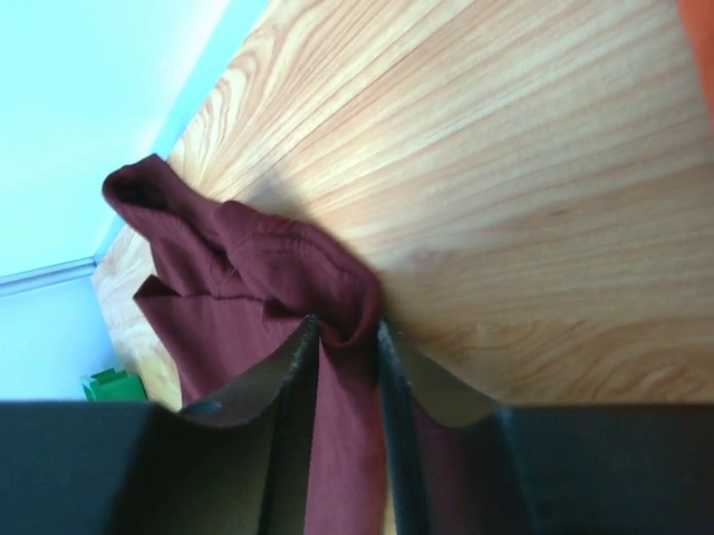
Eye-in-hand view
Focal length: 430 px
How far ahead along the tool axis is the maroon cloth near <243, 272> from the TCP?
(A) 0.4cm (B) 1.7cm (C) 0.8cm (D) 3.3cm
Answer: D
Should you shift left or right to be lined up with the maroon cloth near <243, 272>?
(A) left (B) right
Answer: A
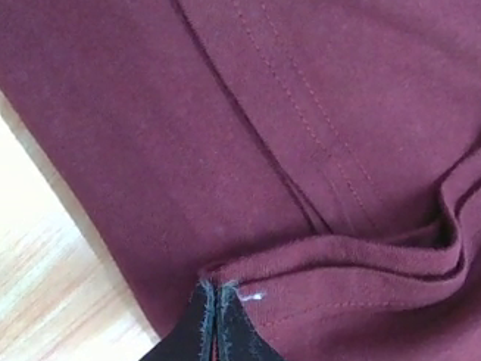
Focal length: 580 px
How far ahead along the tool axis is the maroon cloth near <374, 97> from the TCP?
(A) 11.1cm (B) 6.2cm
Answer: B
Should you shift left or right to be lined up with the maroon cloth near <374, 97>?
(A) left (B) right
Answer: B
